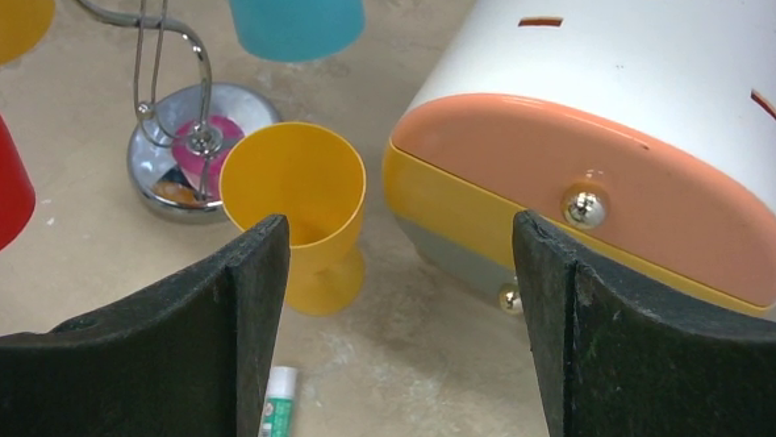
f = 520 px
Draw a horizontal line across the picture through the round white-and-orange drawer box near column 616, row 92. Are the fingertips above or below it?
below
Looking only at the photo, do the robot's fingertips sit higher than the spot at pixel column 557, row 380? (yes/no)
yes
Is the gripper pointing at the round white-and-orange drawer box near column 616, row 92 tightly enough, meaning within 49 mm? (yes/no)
no
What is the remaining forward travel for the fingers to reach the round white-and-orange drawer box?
87 mm
